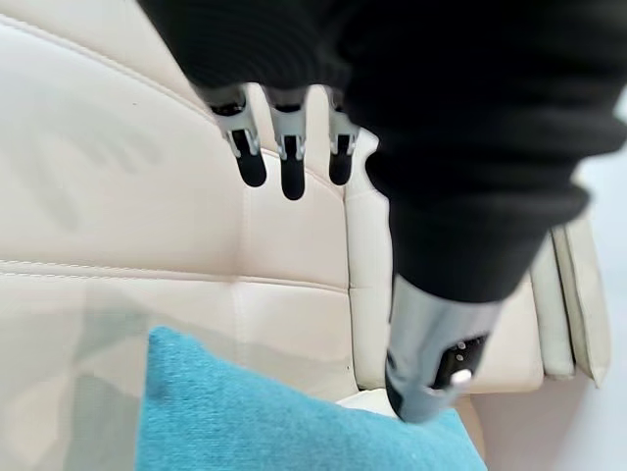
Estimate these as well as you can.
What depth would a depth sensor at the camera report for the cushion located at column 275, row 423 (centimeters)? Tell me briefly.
Depth: 17.6 cm.
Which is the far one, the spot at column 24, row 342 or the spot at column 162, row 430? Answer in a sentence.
The farther one is the spot at column 24, row 342.
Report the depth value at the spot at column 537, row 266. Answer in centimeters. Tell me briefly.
61.3 cm or so.
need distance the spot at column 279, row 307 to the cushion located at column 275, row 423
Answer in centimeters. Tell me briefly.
approx 24.2 cm
